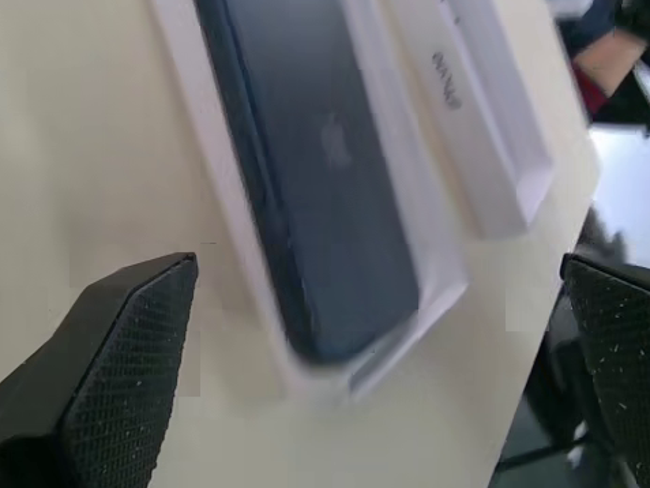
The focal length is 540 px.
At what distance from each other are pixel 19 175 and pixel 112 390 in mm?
68

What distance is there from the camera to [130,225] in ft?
0.421

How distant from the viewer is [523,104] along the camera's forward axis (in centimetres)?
35.2

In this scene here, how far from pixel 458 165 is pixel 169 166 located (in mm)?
200

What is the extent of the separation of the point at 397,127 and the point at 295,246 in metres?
0.101

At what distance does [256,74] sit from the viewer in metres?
0.144

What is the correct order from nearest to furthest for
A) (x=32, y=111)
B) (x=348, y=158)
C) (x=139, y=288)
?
1. (x=139, y=288)
2. (x=32, y=111)
3. (x=348, y=158)

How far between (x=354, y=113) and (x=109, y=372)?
0.484 feet

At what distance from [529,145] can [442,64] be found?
0.386 feet

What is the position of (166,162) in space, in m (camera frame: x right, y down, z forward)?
(-0.041, -0.021, 0.138)

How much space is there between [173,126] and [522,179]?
272mm

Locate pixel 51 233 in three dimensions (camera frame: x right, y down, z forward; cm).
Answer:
(-5.9, -0.2, 11.5)

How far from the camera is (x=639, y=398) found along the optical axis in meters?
0.078

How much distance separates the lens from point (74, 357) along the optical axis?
0.210 ft

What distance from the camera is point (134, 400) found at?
0.241ft

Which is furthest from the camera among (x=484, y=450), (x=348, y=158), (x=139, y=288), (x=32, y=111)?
(x=484, y=450)

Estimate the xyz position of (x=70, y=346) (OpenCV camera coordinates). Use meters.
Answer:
(-0.031, 0.013, 0.066)

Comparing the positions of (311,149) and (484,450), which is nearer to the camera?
(311,149)

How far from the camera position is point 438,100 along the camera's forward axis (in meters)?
0.288

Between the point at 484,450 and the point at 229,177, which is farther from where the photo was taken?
the point at 484,450

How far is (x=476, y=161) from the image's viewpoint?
11.61 inches

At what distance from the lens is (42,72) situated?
0.393ft
